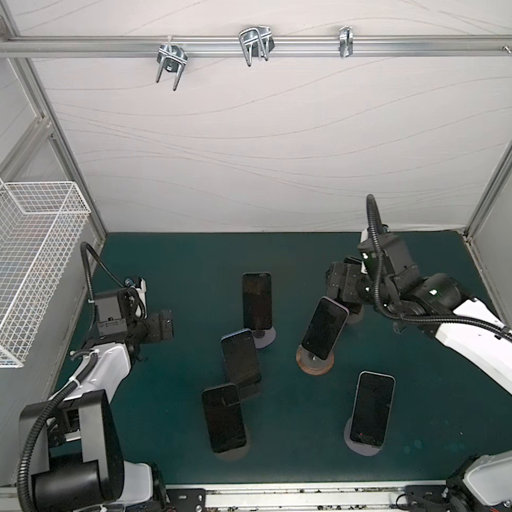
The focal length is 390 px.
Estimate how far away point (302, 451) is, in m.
0.827
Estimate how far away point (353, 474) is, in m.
0.799
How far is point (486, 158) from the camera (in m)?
1.083
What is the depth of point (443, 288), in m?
0.542
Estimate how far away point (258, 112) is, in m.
0.956
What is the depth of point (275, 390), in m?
0.909
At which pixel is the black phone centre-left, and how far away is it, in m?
(240, 353), 0.822 m
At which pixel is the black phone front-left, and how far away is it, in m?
(221, 406), 0.750 m
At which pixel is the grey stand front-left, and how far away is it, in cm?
(232, 455), 80.7 cm
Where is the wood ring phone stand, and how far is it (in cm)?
(310, 364), 95.0 cm
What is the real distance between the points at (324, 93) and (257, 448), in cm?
81.8
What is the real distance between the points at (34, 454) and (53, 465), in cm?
2.5
